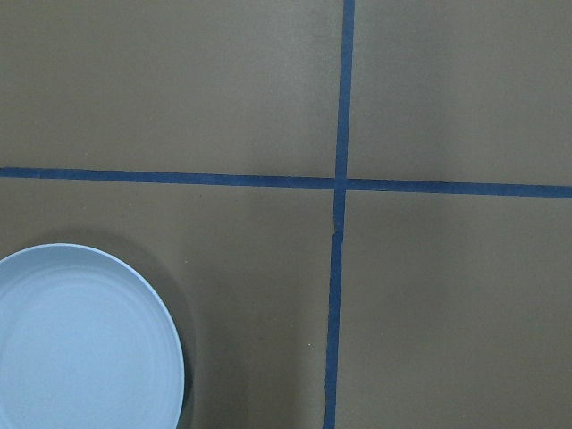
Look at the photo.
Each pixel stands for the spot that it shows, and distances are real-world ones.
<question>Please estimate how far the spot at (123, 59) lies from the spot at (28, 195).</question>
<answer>about 0.162 metres</answer>
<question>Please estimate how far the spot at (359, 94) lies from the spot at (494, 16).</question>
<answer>about 0.138 metres</answer>
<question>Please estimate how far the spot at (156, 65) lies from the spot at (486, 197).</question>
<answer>about 0.327 metres</answer>
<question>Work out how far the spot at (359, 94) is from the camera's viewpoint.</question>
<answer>about 0.375 metres</answer>
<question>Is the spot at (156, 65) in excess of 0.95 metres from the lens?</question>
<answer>no</answer>
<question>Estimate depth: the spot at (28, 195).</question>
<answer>about 0.403 metres</answer>
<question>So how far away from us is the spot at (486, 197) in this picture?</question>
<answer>about 0.357 metres</answer>
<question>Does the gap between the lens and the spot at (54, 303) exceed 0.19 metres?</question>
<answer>yes</answer>
